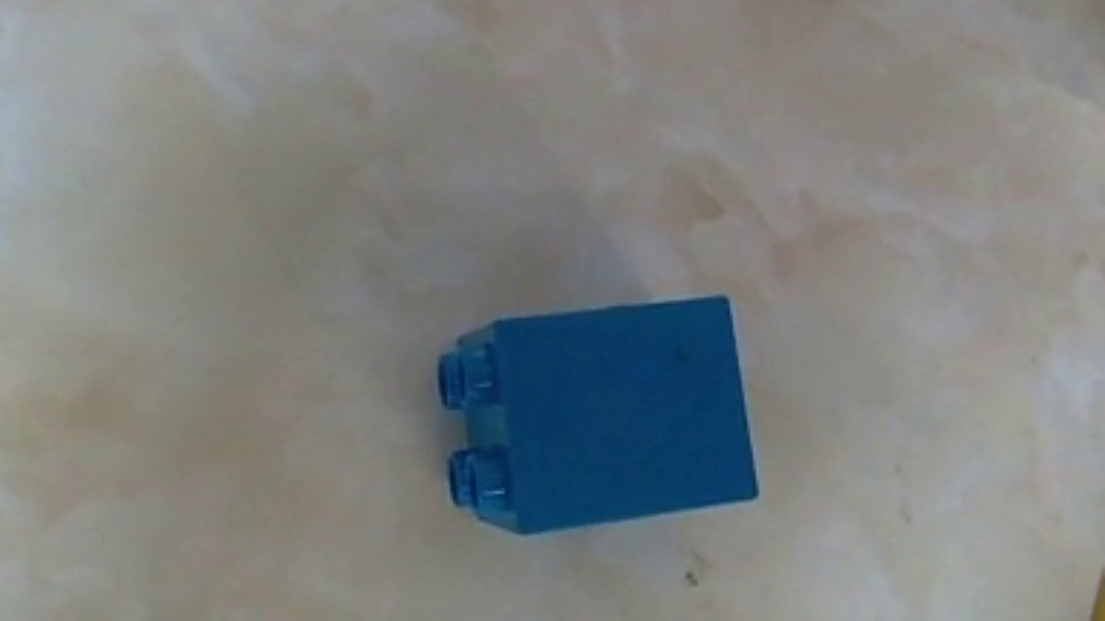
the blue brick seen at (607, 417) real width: 3 cm
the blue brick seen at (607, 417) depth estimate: 17 cm
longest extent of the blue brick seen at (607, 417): 5 cm
